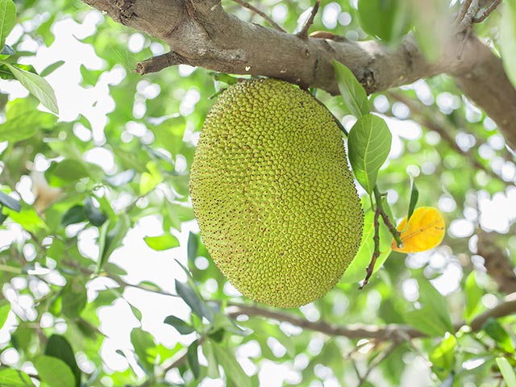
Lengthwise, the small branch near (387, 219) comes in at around 10 cm.
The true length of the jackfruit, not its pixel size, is 34 cm.
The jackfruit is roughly 24 cm across.
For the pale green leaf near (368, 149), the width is 6 cm.
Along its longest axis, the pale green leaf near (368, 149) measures 11 cm.
